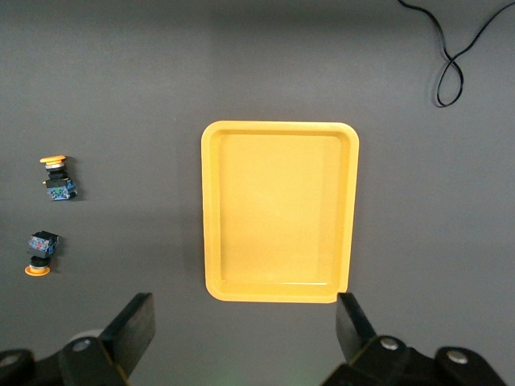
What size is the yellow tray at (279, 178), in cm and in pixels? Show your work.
Real size ≈ 32.9 cm
Edge pixels: (276, 301), (280, 122)
Apparent size = √((280 - 276)² + (301 - 122)²) = 179 px
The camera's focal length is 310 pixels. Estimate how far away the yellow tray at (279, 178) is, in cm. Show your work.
Distance from the camera = focal length × real size / apparent size = 310 × 32.9 / 179 = 57.0 cm
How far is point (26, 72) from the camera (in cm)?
53.9
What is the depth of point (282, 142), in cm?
54.9
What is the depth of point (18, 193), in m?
0.59
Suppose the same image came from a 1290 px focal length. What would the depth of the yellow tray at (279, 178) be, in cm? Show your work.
Distance from the camera = focal length × real size / apparent size = 1290 × 32.9 / 179 = 237.1 cm
